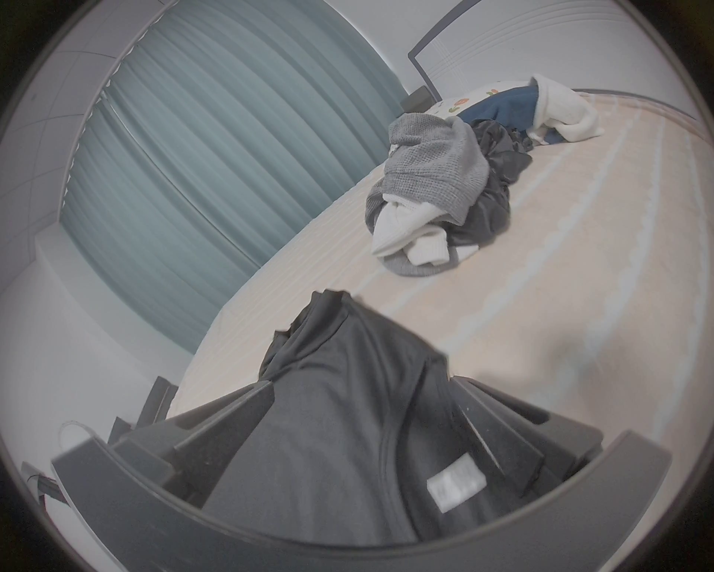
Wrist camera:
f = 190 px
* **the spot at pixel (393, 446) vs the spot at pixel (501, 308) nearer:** spot at pixel (393, 446)
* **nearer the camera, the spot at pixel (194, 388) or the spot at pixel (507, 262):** spot at pixel (507, 262)
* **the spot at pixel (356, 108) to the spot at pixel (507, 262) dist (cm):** 146
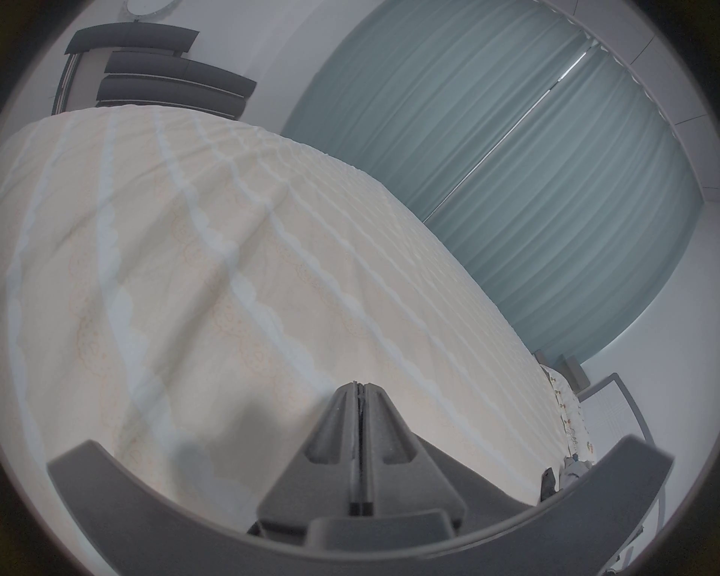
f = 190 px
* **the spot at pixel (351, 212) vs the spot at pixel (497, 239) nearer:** spot at pixel (351, 212)
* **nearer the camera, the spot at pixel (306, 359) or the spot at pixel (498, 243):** spot at pixel (306, 359)
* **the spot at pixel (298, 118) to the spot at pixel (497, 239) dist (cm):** 200
